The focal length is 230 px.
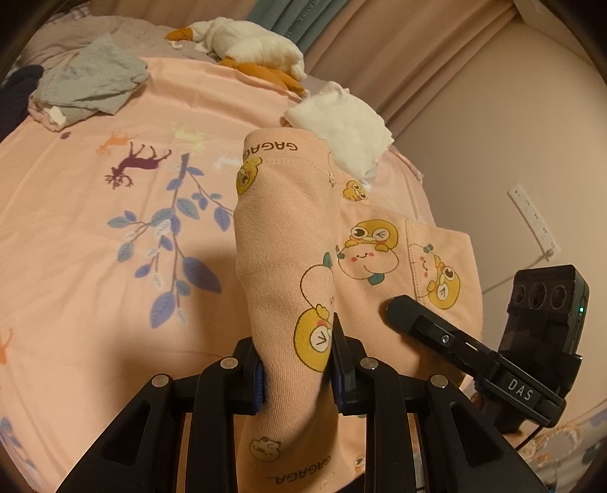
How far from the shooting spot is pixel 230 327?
0.230 meters

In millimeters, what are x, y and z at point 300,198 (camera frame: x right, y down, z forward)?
(-1, -27, 100)

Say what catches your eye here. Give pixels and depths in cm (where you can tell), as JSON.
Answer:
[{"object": "small peach garment", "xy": [288, 242], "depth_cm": 8.9}, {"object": "socket", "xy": [531, 220]}, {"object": "grey garment", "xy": [83, 83]}, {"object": "plush goose", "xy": [247, 41]}, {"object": "pink bedsheet", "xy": [95, 265]}]

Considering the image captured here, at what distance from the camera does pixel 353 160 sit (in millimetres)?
528

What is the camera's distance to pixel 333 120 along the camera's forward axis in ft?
1.629

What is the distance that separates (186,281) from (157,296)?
3.7 centimetres

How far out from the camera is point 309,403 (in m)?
0.075

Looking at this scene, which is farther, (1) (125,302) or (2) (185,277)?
(2) (185,277)

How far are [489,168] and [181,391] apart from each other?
1318 mm

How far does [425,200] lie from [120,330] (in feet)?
3.215

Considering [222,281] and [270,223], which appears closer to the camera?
[270,223]

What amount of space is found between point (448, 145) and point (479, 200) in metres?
0.400

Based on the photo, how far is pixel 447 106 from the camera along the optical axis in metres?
0.985

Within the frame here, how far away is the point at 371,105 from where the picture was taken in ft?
3.863

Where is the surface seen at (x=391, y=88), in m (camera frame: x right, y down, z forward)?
(0.539, -1.044, 1.066)

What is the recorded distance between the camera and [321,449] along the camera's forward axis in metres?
0.076

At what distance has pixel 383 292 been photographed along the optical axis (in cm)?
13.4

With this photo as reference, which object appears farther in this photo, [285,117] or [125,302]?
[285,117]
